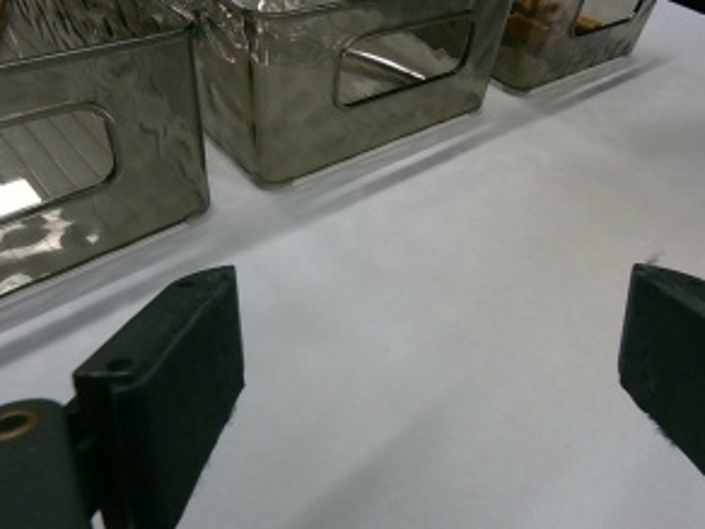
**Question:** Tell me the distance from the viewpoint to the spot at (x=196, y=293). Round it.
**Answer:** Around 0.09 m.

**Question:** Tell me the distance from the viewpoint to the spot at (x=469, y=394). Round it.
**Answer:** Around 0.17 m.

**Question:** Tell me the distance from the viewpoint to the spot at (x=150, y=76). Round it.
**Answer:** Around 0.17 m.

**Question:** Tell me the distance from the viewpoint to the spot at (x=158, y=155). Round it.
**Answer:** Around 0.19 m.

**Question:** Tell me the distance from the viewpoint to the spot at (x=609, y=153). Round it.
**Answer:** Around 0.28 m.

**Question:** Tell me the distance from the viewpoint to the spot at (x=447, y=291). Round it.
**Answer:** Around 0.20 m.

